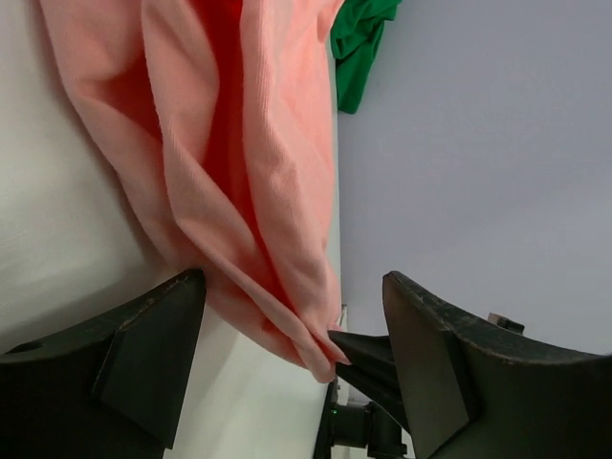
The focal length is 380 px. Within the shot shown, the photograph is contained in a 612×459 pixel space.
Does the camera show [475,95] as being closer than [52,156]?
No

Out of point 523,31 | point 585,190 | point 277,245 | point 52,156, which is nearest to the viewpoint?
point 52,156

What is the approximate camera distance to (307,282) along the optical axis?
14.0 cm

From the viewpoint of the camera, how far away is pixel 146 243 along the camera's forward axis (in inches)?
5.65

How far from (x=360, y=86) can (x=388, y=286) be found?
573 millimetres

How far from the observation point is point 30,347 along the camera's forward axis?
76 mm

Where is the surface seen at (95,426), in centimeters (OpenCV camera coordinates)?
(-4.2, 3.8, 7.4)

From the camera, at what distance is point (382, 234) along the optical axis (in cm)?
81.0

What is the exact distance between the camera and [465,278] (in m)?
0.798

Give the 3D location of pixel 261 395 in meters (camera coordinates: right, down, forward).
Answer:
(-0.037, 0.125, 0.289)

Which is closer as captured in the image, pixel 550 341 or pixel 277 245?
pixel 277 245

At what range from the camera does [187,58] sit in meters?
0.105

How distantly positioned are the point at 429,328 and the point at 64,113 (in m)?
0.115

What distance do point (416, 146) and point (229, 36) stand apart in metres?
0.677

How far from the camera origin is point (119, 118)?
110 mm

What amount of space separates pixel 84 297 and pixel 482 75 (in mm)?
739

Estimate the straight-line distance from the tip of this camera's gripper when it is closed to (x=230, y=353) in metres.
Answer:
0.104

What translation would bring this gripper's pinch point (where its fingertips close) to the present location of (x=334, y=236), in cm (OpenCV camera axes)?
(5.4, -1.3, 56.1)

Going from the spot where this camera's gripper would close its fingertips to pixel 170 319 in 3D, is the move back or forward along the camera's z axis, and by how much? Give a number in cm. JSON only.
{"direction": "back", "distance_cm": 3.7}

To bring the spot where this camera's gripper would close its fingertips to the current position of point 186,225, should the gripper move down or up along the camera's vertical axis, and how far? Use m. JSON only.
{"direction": "up", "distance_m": 0.019}

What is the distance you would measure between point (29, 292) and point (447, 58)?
737 millimetres

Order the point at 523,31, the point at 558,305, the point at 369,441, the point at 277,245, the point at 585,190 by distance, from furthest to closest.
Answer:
the point at 558,305 > the point at 585,190 > the point at 523,31 > the point at 369,441 > the point at 277,245

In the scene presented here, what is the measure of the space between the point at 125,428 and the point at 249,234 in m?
0.065

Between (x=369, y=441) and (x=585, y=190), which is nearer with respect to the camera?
(x=369, y=441)

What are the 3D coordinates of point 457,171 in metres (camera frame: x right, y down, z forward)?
(0.293, -0.124, 0.733)

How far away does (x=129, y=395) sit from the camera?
8.7 centimetres

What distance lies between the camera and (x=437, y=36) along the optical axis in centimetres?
66.1
